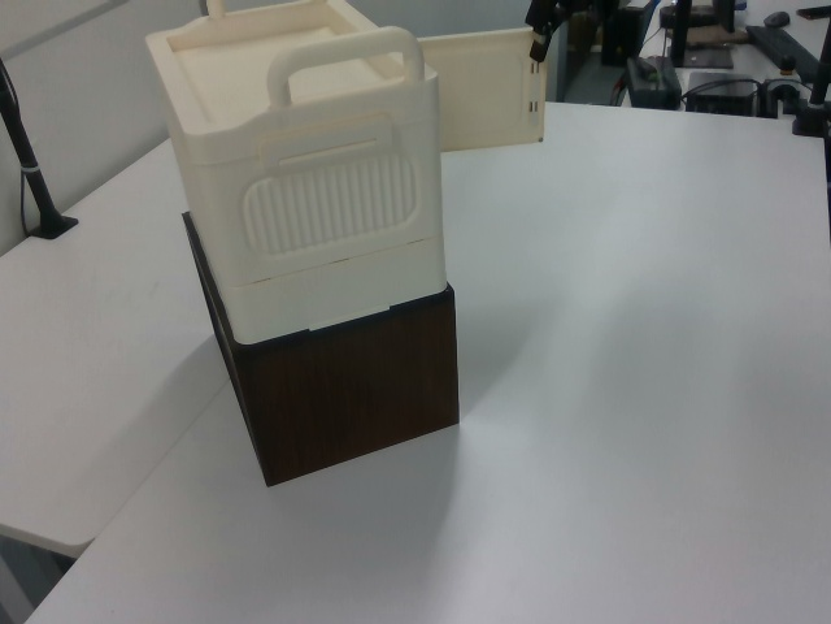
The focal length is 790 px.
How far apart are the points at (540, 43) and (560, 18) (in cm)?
3.8
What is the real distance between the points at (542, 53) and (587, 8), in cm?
8.2
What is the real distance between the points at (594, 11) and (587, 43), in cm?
4.9
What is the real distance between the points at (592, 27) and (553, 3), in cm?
11.7
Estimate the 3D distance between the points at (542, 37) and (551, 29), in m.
0.01
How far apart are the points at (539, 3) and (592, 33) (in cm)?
12.4
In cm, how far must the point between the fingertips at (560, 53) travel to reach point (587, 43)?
4.6
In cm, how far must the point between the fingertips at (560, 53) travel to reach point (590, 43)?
4.7
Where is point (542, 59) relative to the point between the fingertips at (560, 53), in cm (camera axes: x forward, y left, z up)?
-3.5, 3.0, -1.8
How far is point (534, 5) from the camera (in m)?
0.99
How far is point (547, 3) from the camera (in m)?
0.97
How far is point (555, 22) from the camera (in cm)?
100.2
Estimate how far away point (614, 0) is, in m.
1.05
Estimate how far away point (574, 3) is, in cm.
99.5
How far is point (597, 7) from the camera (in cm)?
102.9
